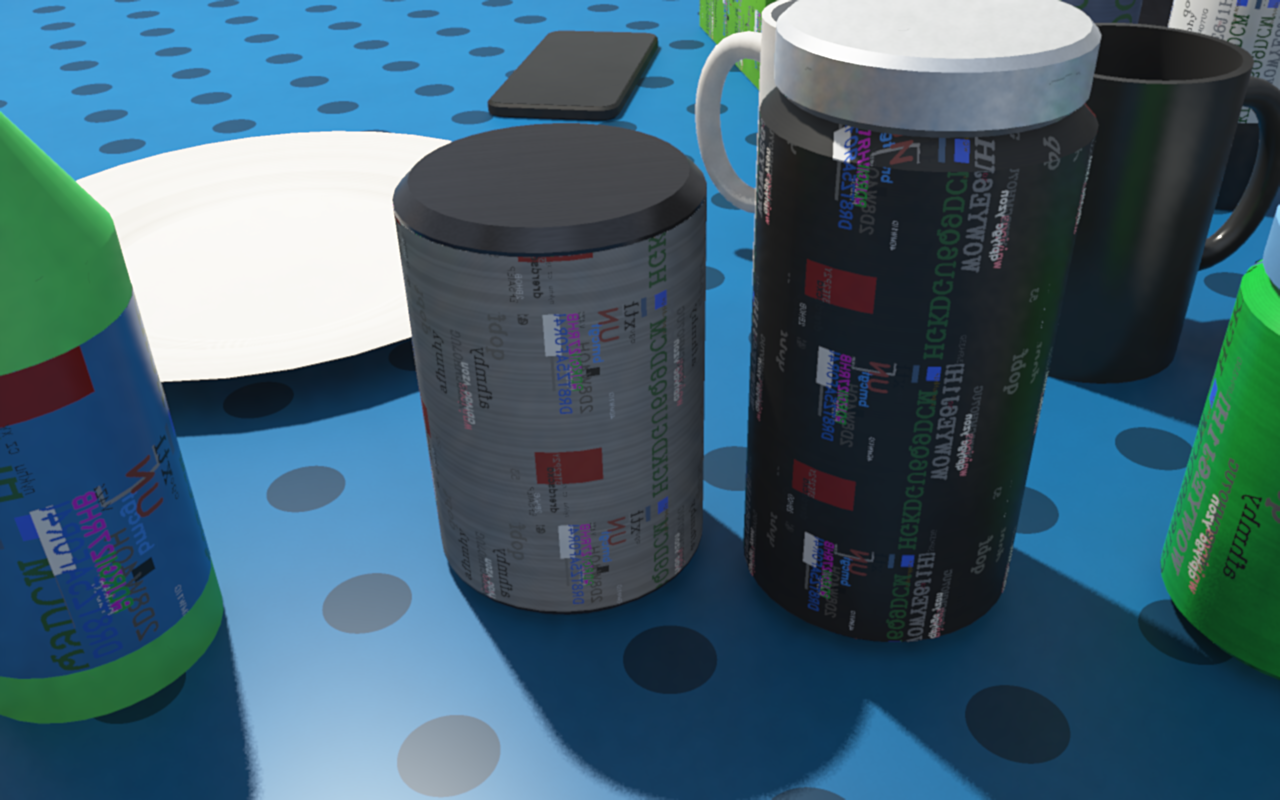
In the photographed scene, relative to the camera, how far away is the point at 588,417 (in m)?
0.262

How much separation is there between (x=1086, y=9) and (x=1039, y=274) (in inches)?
15.81

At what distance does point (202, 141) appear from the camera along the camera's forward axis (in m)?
0.613

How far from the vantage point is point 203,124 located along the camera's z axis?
0.637 metres

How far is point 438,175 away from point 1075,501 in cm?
20.5

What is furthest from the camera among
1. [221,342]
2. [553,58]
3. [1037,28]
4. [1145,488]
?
[553,58]

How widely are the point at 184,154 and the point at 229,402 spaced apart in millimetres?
213

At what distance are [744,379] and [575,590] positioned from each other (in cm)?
13.2

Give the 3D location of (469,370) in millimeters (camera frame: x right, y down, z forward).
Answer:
(-39, -7, 260)

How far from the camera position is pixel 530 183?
0.855 ft

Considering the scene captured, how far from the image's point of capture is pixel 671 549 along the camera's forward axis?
29.8cm

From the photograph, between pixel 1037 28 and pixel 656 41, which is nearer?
pixel 1037 28

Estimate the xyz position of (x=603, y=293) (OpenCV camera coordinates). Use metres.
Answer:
(-0.008, -0.023, 0.246)

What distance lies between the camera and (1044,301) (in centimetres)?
23.9

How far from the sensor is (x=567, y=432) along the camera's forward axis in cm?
26.3

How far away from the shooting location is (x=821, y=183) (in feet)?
0.745

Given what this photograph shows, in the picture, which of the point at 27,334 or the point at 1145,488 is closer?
the point at 27,334
